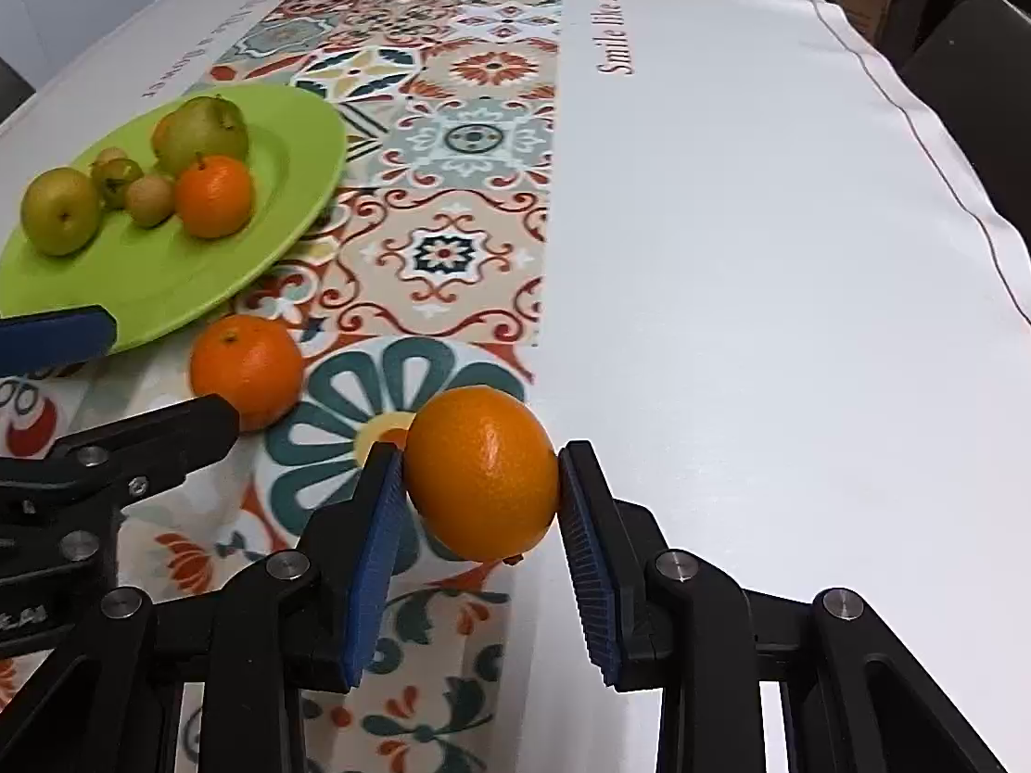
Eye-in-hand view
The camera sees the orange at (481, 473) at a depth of 10.5 cm.
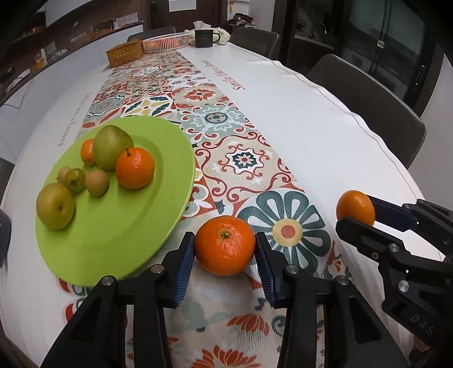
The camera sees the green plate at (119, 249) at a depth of 11.8 cm.
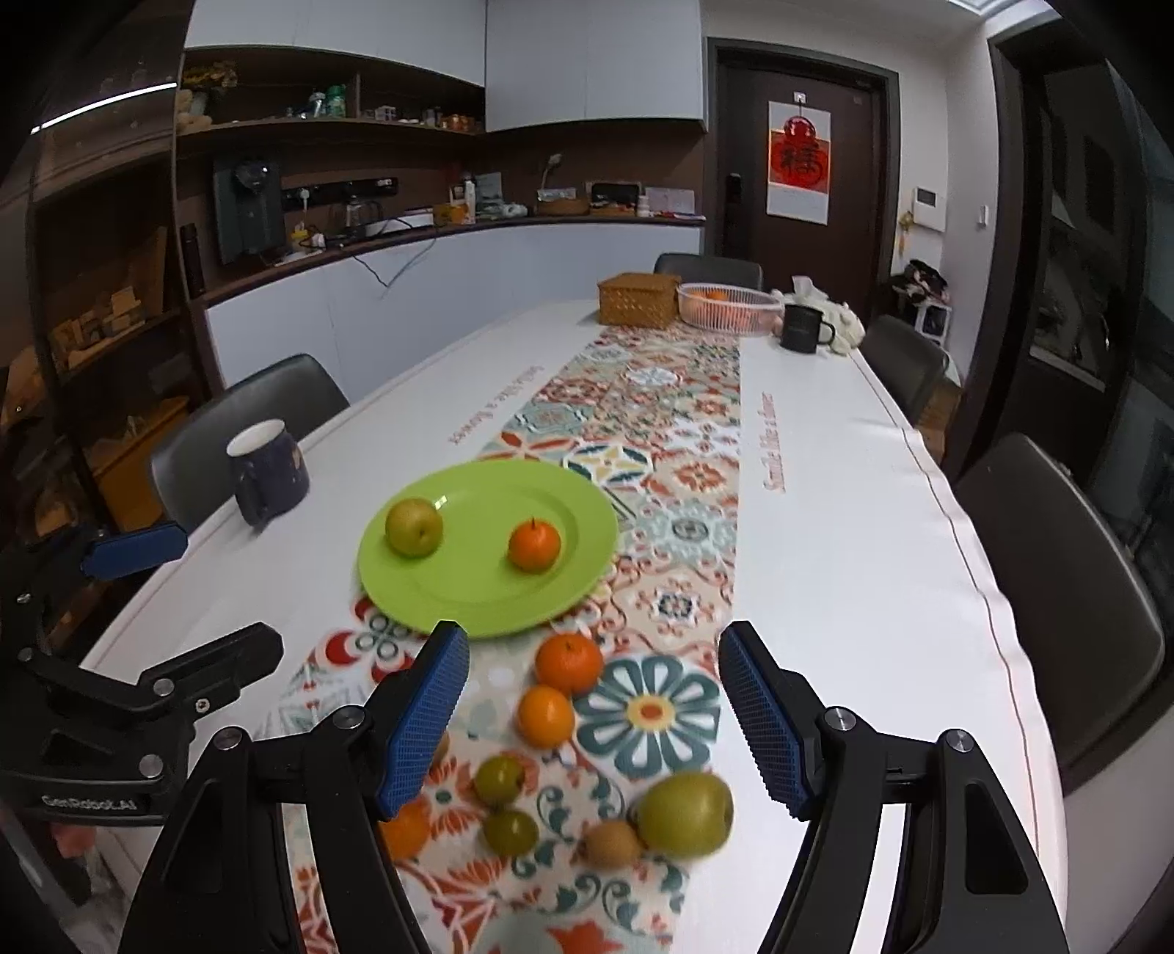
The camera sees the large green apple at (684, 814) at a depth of 16.7 cm.
